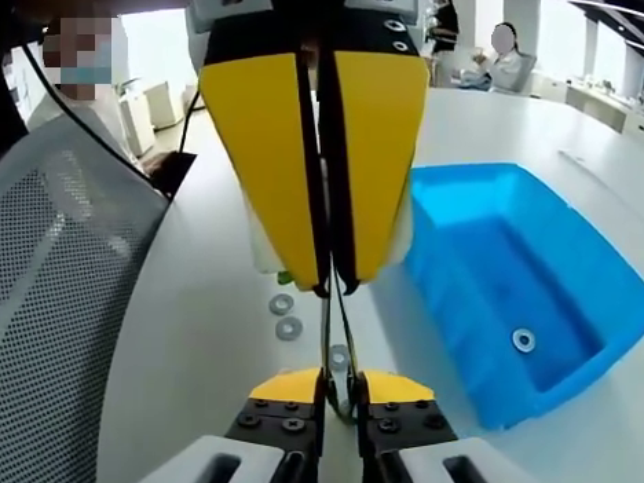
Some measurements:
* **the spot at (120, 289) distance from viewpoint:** 21 cm
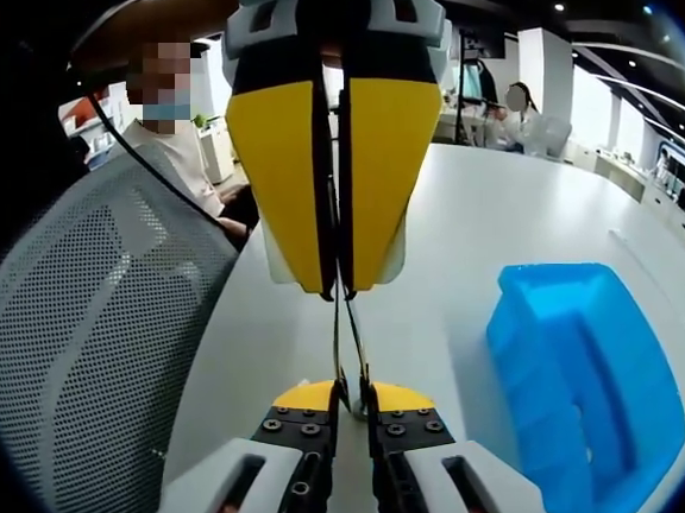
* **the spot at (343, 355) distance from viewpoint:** 15 cm
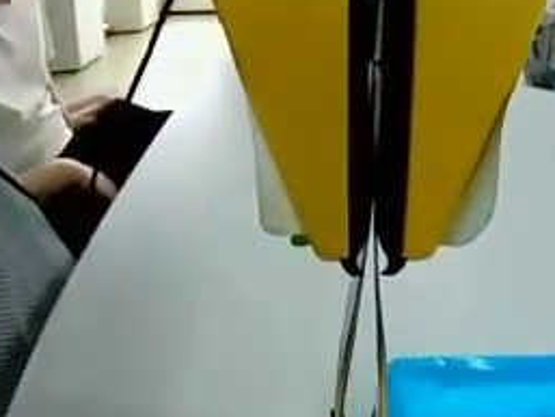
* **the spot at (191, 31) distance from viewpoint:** 368 cm
